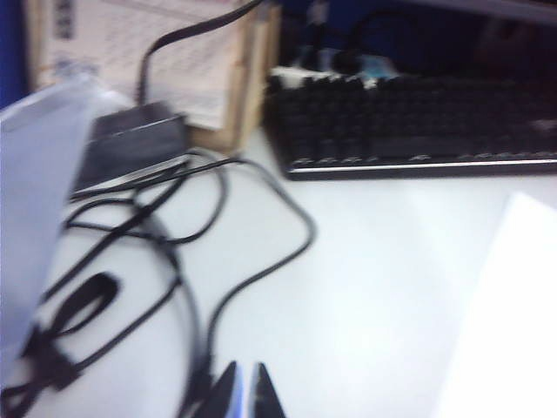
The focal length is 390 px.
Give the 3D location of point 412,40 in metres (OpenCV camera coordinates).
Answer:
(0.159, -0.212, 0.496)

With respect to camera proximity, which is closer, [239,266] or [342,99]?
[239,266]

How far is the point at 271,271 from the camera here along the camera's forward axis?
0.282 m

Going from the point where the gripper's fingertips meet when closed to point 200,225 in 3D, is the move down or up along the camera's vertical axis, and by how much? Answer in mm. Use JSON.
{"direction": "up", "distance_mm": 26}

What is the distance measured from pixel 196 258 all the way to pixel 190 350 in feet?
0.233

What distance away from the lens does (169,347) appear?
229 mm

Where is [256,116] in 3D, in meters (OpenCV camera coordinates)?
(-0.030, -0.095, 0.402)

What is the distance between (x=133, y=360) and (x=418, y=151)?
29.9 centimetres

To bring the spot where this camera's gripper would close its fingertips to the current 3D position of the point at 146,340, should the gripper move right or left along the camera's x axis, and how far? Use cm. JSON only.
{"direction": "left", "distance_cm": 7.2}

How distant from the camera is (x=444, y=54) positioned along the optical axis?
1.659 ft

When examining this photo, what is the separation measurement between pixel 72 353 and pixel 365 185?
0.270 meters

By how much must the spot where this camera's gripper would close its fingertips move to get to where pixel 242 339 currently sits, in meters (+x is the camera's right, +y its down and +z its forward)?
(-0.017, 0.041, 0.146)

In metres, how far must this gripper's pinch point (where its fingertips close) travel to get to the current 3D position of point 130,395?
0.146

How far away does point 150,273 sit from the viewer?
26.5cm

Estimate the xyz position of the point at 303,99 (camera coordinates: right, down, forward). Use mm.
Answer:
(18, -114, 408)

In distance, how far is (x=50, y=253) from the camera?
9.34 inches

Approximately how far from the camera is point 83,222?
28.4cm

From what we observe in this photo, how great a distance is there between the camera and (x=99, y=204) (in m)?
0.303

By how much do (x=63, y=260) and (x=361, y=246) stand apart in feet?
0.703

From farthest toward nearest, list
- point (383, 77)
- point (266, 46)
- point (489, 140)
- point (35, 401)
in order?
point (383, 77), point (489, 140), point (266, 46), point (35, 401)

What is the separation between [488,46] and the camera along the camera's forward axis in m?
0.490

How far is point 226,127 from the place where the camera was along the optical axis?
0.356 metres

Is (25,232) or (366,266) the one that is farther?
(366,266)

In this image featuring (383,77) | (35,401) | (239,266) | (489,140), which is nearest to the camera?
(35,401)

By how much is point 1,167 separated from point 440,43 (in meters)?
0.482

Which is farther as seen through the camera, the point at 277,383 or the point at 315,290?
the point at 315,290

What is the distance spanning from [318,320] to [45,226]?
180 millimetres
